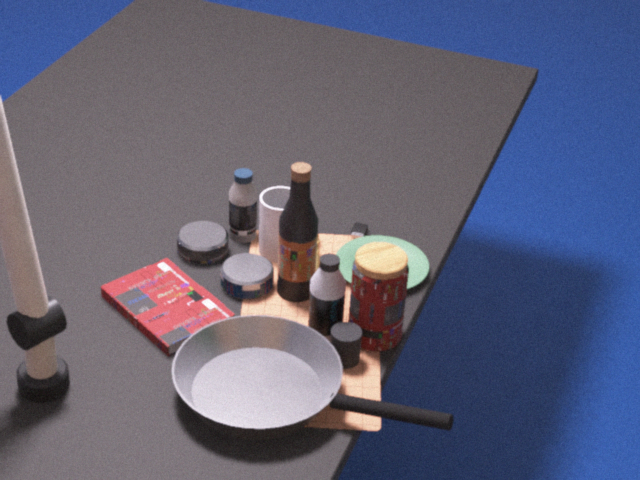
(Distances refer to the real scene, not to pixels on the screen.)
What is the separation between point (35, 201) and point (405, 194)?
0.656 metres

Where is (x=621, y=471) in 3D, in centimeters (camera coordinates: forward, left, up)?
(252.4, -65.0, -49.9)

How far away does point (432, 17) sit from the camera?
4.411 metres

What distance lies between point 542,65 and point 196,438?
9.328 ft

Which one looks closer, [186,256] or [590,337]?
[186,256]

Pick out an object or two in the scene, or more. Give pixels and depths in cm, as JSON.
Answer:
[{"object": "can", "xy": [202, 242], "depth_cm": 190.9}, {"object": "cylinder", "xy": [347, 343], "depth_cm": 169.6}]

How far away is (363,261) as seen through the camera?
169.0 centimetres

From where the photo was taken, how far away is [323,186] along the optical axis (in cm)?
213.1

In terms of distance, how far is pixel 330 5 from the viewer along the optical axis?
4457 mm

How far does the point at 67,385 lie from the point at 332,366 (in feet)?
1.230

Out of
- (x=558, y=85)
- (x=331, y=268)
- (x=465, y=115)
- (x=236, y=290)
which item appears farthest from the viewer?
(x=558, y=85)

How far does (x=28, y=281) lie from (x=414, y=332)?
1.481m

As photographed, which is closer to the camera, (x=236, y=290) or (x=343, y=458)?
(x=343, y=458)

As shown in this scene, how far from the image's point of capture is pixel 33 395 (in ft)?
5.321

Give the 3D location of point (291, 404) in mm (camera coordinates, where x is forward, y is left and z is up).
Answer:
(1650, 40, -232)

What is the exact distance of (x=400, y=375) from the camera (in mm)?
2744

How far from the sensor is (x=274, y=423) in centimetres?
161.7

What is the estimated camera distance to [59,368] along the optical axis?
64.69 inches
